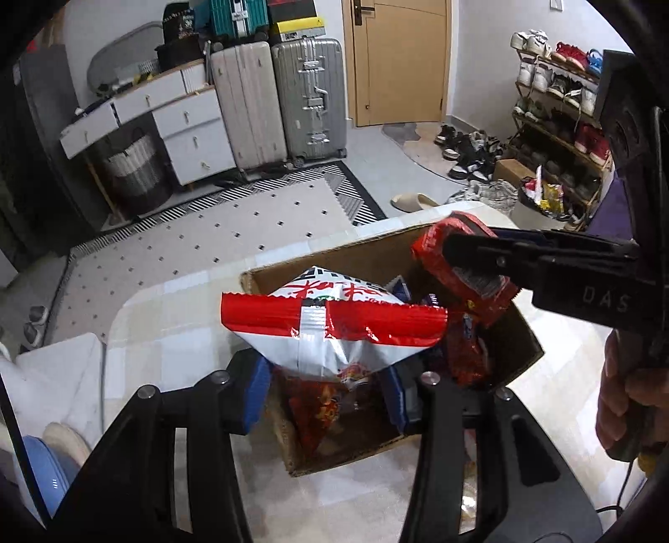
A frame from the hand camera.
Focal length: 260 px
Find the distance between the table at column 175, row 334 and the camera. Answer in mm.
The table at column 175, row 334 sits about 313 millimetres away.
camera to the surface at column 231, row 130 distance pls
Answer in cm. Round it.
About 137 centimetres.
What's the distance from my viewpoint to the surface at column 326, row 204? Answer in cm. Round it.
142 centimetres from the camera.
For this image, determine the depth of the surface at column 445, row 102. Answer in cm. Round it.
I'd say 232 centimetres.
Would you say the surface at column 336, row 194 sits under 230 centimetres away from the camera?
yep
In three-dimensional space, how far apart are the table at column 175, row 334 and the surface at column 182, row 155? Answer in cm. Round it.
Around 151 centimetres, point to point.
